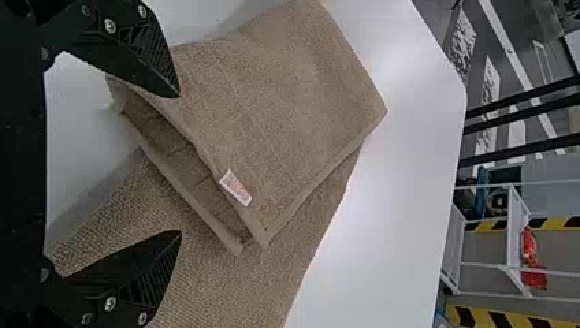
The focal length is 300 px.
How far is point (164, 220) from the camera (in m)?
0.199
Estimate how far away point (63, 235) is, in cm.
17.0
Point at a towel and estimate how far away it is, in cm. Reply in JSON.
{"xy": [278, 108], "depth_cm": 27.1}
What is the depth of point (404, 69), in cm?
47.5
